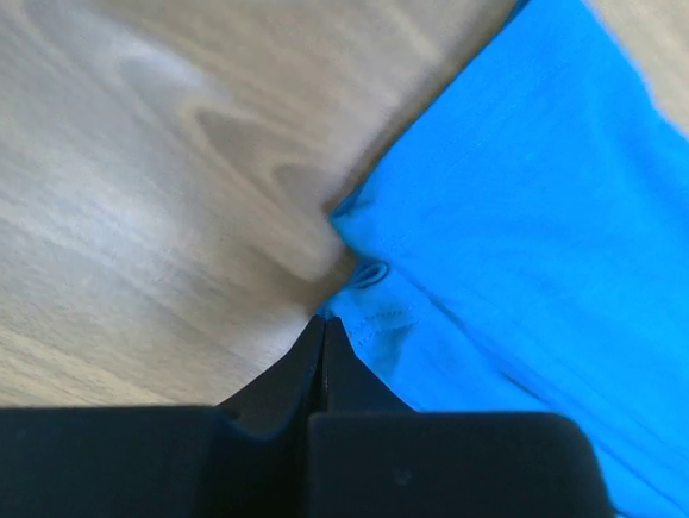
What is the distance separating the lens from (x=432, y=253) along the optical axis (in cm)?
16.1

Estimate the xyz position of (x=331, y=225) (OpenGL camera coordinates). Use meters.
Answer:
(-0.004, 0.011, -0.154)

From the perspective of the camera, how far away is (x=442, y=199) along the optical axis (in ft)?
0.502

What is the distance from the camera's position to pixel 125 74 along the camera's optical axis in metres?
0.131

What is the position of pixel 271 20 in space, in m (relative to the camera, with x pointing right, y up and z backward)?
(-0.021, 0.068, -0.134)

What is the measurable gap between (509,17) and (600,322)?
119mm

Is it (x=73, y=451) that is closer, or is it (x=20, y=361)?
(x=73, y=451)

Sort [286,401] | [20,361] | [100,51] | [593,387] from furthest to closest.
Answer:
[593,387]
[20,361]
[100,51]
[286,401]

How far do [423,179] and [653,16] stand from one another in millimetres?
94

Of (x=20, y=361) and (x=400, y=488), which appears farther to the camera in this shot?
(x=20, y=361)

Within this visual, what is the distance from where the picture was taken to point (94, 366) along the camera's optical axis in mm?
155

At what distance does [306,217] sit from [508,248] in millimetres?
73

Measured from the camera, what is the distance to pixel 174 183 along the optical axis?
0.142 meters

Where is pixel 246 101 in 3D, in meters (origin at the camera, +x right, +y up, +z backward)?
(-0.029, 0.047, -0.139)

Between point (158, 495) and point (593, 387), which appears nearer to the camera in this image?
point (158, 495)

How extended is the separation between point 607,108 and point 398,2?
0.249ft

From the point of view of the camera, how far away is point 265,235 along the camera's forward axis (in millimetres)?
152

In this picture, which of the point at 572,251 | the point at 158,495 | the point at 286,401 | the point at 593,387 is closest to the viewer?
the point at 158,495

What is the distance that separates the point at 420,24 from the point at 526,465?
140 mm

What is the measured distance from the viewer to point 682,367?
0.201 meters

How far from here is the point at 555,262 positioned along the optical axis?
0.171 m

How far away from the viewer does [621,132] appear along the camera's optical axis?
0.156 meters

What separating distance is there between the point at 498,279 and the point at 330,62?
0.094 metres
